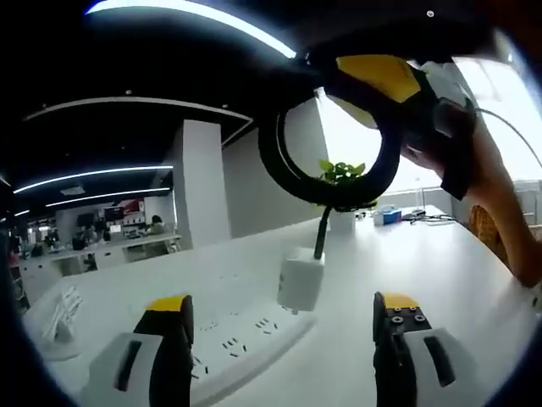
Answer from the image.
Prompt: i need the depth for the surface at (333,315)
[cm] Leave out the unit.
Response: 20.8

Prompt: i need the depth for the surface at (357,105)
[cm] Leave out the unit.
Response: 8.6

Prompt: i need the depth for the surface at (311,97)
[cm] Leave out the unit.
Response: 235.0

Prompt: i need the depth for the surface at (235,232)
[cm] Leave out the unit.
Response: 352.5

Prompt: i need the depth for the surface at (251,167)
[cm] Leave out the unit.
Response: 314.6

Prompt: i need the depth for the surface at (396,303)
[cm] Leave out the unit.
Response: 7.5

